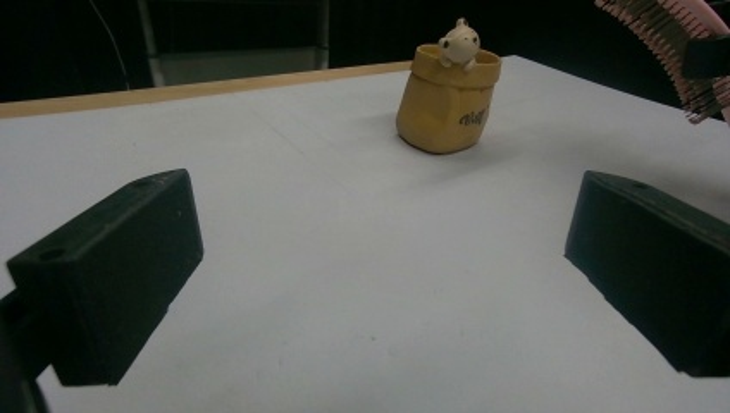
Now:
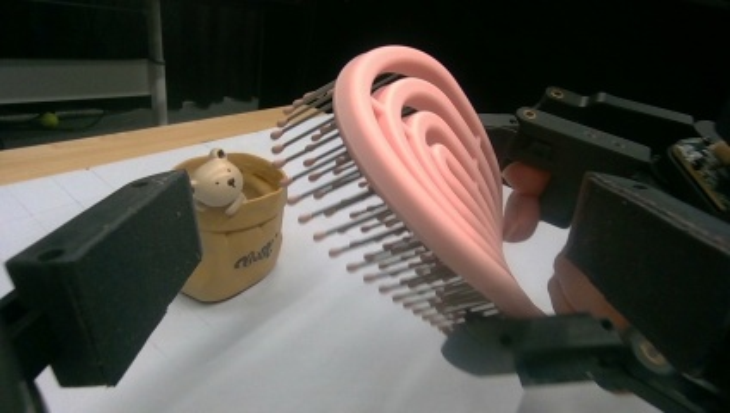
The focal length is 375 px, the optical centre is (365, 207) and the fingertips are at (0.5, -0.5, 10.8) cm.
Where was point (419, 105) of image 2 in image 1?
out of view
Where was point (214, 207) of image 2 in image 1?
[457, 63]
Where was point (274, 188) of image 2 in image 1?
[495, 60]
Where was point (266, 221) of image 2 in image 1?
[485, 87]
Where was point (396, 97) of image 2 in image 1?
out of view
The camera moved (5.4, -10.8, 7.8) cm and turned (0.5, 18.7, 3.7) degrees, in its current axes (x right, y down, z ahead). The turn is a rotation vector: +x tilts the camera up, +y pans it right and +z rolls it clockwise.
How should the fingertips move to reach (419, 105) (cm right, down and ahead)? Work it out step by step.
Same point in image 1: out of view, so can't triangulate
Depth ≈ 10.3 cm
Right of the camera = (x − centre x) × depth ÷ focal length = (419 − 365) × 10.3 ÷ 375 = 1.5 cm
Down from the camera = (y − centre y) × depth ÷ focal length = (105 − 207) × 10.3 ÷ 375 = -2.8 cm
From the fingertips = (right, down, depth) − fingertips = (1.5, -2.8, 10.3) − (0.5, -0.5, 10.8) = (1.0, -2.3, -0.5) cm
If I closed now, would that point be between the fingertips? no
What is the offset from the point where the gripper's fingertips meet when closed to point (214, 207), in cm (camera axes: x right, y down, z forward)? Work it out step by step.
Same point in image 1: (457, 63)
Lens distortion: small
With the camera's turn undone = (457, 63) rotated by (-0.5, -18.7, -3.7) degrees = (324, 68)
Disparity in y = 68 − 207 = -139 px
Pixels from centre = 68 − 207 = -139 px
Depth = (focal length × move down − pixels from centre × move ahead) ÷ disparity = (375 × (-10.8) − (-139) × 7.8) ÷ (-139) = (-4050 − (-1084.2)) ÷ (-139) = -2965.8 ÷ (-139) = 21.3 cm
Right of the camera = (x − centre x) × depth ÷ focal length = (214 − 365) × 21.3 ÷ 375 = -8.6 cm
Down from the camera = (y − centre y) × depth ÷ focal length = (207 − 207) × 21.3 ÷ 375 = 0.0 cm
From the fingertips = (right, down, depth) − fingertips = (-8.6, 0.0, 21.3) − (0.5, -0.5, 10.8) = (-9.1, 0.5, 10.5) cm
If I closed now, would that point be between the fingertips? no
